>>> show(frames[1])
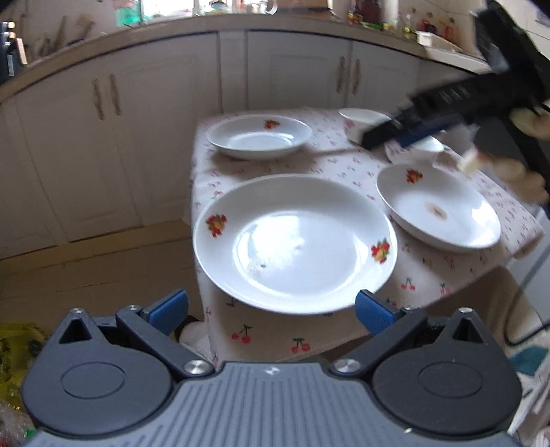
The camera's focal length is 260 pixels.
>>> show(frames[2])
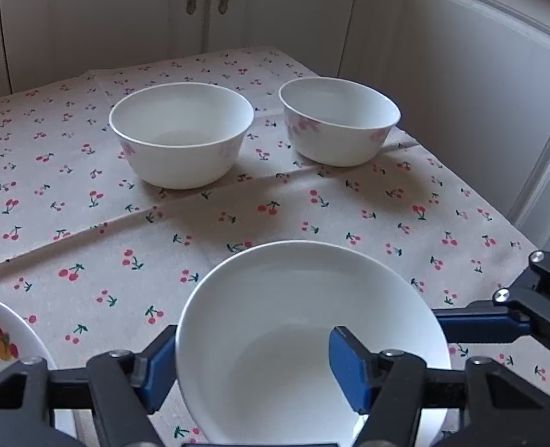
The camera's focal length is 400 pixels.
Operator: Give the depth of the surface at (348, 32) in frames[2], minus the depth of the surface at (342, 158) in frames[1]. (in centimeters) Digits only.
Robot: 50
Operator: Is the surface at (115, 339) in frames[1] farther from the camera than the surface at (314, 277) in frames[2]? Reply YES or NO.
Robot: NO
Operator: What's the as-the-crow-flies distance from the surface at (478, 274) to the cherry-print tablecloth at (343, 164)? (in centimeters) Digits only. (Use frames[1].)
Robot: 26
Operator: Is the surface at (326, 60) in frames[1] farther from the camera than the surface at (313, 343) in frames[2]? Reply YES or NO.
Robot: YES
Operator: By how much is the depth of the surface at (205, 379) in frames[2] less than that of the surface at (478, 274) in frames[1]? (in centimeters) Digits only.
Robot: 7
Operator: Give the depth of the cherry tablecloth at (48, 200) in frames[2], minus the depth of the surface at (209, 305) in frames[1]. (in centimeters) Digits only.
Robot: 9
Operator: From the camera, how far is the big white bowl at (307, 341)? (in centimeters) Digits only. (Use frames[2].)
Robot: 17
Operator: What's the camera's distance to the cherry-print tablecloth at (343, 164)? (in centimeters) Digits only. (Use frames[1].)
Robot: 39
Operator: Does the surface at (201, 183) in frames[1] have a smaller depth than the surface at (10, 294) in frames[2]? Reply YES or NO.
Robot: NO
